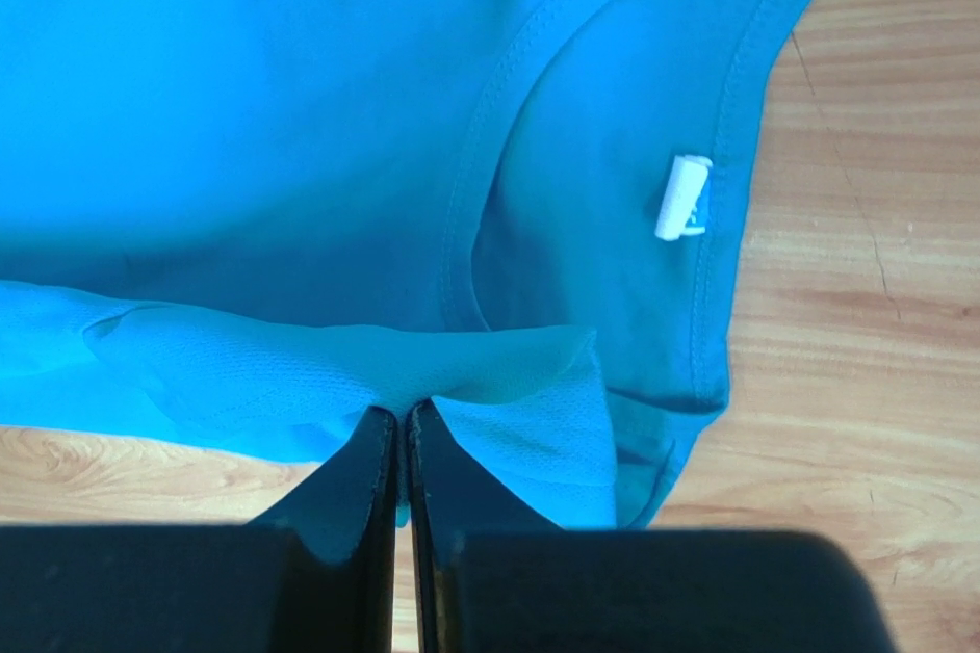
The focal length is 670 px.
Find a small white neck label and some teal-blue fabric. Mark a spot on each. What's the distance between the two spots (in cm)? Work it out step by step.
Small white neck label: pixel (684, 210), depth ≈ 21.8 cm
Teal-blue fabric: pixel (203, 194), depth ≈ 25.2 cm
Difference in the image plane ≈ 16.7 cm
Depth difference = 25.2 - 21.8 = 3.4 cm
Total distance = sqrt(difference in the image plane^2 + depth difference^2) = sqrt(16.7^2 + 3.4^2) = 17.0 cm
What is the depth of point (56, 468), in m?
0.314
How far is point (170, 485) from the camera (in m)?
0.307
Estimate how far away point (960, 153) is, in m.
0.209
